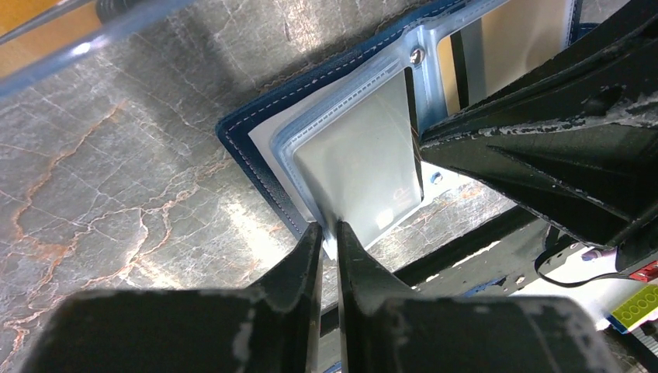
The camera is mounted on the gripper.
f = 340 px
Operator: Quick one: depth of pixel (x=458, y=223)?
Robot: About 226 mm
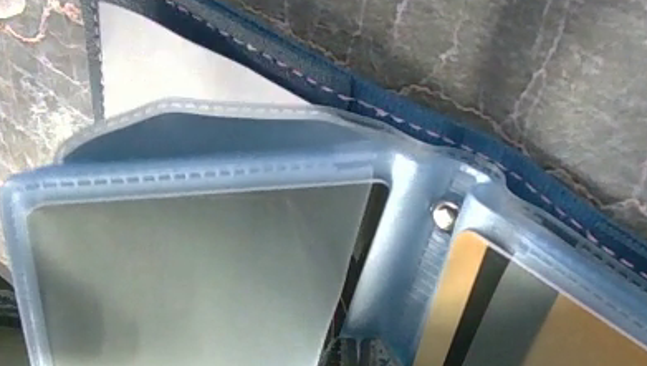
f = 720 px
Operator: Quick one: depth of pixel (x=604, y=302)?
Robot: About 97 mm
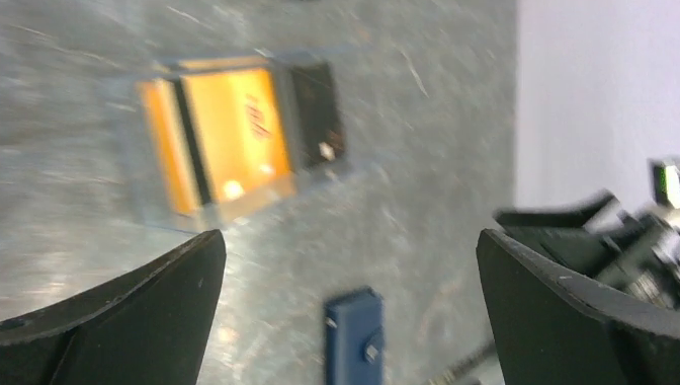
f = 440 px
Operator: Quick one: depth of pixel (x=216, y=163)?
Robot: About 312 mm
